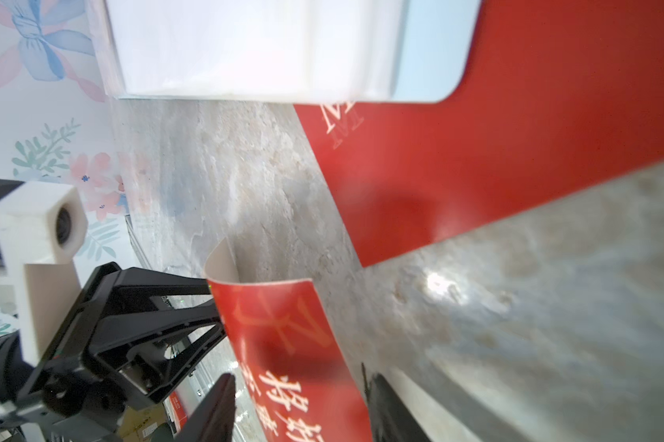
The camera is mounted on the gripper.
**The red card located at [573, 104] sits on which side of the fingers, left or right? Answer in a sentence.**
Relative to the end effector, the red card located at [573, 104] falls on the right.

